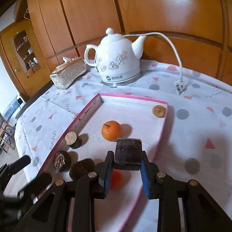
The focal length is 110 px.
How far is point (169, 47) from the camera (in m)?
0.295
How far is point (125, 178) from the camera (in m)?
0.164
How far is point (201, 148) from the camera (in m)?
0.171
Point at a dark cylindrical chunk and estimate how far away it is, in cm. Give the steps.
Pixel: (128, 154)
Edge pixels: (114, 153), (142, 155)
Size in the image = √((142 - 114)² + (155 - 153)²) = 28 px
Real size ≈ 2.7 cm
Depth = focal length · real size / size in the image = 110 · 2.7 / 28 = 10.6 cm
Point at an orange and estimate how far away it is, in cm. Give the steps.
Pixel: (111, 133)
Edge pixels: (100, 131), (122, 131)
Size in the image = 122 - 100 = 22 px
Real size ≈ 4.0 cm
Depth = focal length · real size / size in the image = 110 · 4.0 / 22 = 20.0 cm
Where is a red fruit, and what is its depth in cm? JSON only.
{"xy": [117, 177], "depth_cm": 14.6}
